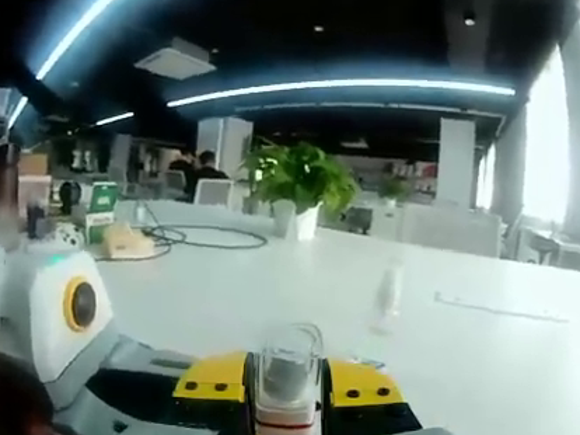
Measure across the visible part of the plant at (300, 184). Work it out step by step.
Real size ≈ 21.5 cm
Edges: (299, 212), (302, 142)
Size in pixels = sqrt((302 - 299)^2 + (212 - 142)^2) = 70 px
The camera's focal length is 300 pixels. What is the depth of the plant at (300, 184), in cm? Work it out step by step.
Distance from the camera = focal length * real size / size in pixels = 300 * 21.5 / 70 = 92.1 cm
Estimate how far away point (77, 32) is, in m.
2.062
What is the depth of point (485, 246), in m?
1.038
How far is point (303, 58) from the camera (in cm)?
335.0
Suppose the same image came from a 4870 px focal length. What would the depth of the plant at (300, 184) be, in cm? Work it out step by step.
Distance from the camera = focal length * real size / size in pixels = 4870 * 21.5 / 70 = 1495.8 cm
